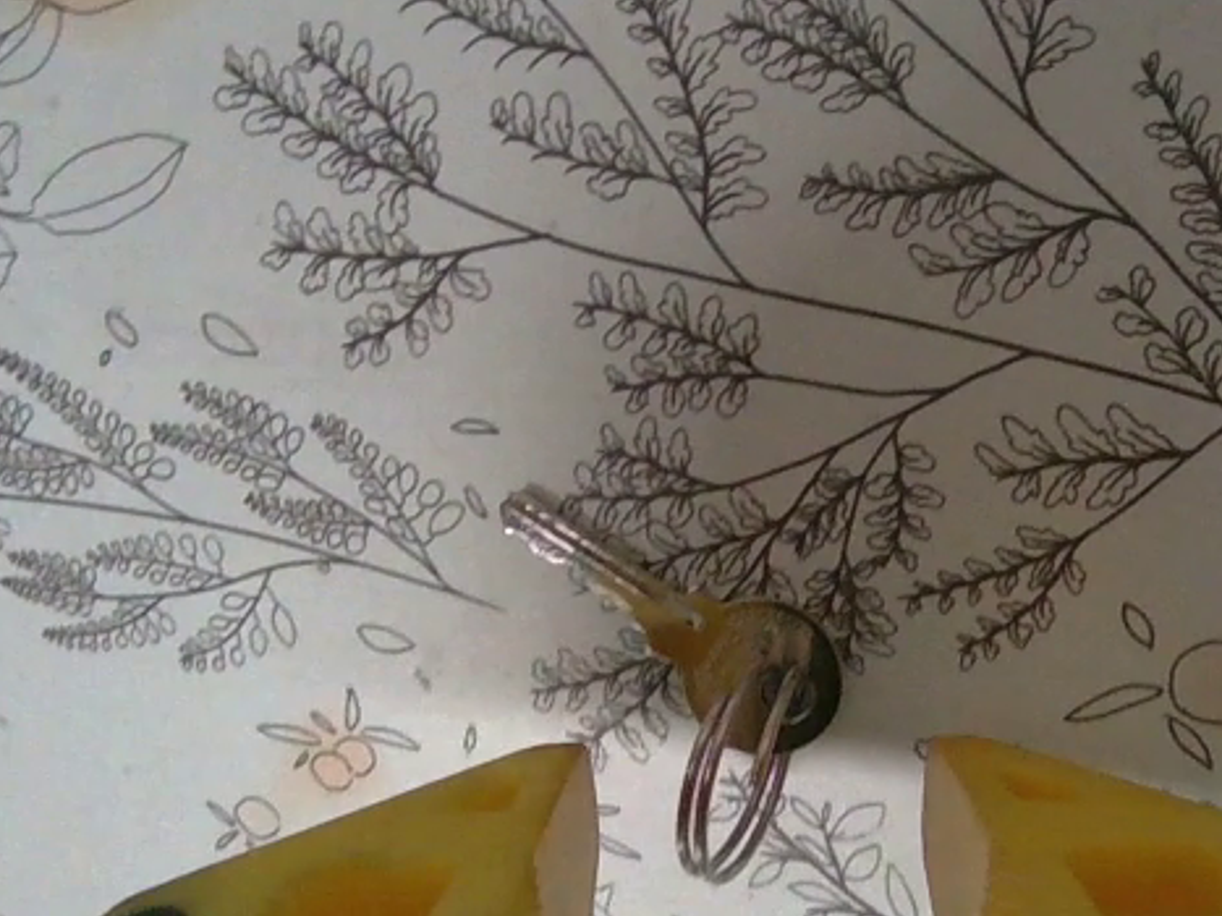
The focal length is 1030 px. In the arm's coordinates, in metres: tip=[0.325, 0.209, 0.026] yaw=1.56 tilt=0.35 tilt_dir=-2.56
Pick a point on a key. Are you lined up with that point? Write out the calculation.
Key: at (726, 645)
Where the gripper would land: (781, 733)
Error right in the picture ~ -0.006 m
Error up in the picture ~ 0.009 m
Picture right, in the arm's axes = (cos(yaw), sin(yaw)) = (cos(1.56), sin(1.56)) = (0.011, 1.000)
Picture up, in the arm's axes = (-sin(yaw), cos(yaw)) = (-1.000, 0.011)
Move = error right * picture right + error up * picture up = -0.006 * (0.011, 1.000) + 0.009 * (-1.000, 0.011) = (-0.009, -0.006) m
Goal = tip + move = (0.325, 0.209) + (-0.009, -0.006) = (0.316, 0.203) m
Distance to move = sqrt((-0.009)**2 + (-0.006)**2) = 0.011 m
Lined up (within 0.02 m)? 0.011 < 0.02, so yes
